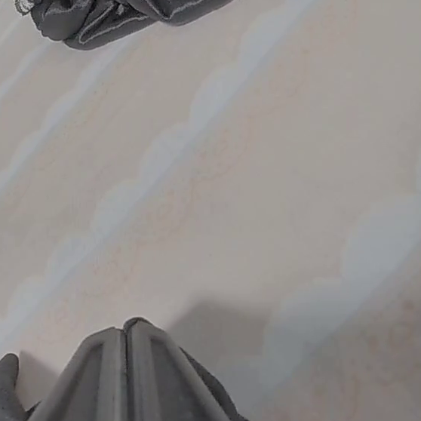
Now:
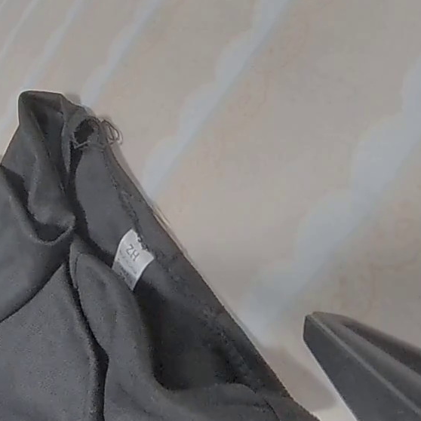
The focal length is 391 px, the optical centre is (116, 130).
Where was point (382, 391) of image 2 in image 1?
on the gripper
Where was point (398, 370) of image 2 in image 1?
on the gripper
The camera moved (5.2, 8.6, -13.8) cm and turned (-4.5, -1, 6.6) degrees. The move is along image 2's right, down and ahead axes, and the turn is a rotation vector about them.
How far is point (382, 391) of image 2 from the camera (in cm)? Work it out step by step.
Same point in image 1: it moves with the camera, so can't triangulate
Depth by eye ≈ 5.4 cm
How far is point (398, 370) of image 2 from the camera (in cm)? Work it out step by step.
Same point in image 1: it moves with the camera, so can't triangulate
Depth by eye ≈ 5.4 cm
